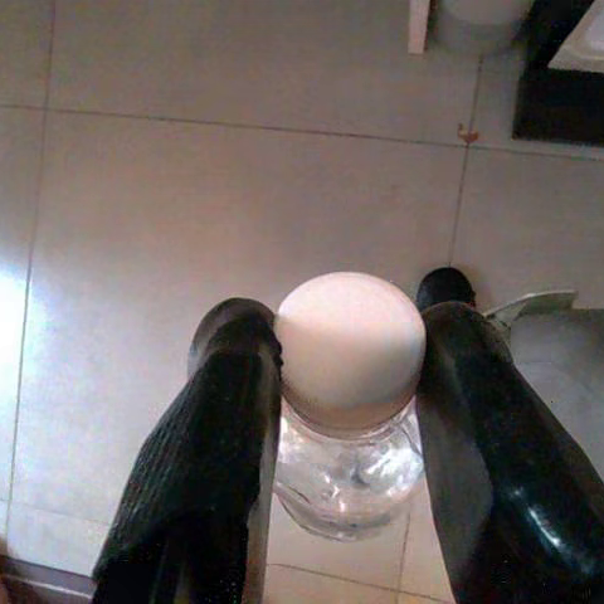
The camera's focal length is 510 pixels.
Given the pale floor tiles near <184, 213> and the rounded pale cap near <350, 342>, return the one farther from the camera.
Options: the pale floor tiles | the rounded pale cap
the pale floor tiles
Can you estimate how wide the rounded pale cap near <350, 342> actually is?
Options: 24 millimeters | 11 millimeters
24 millimeters
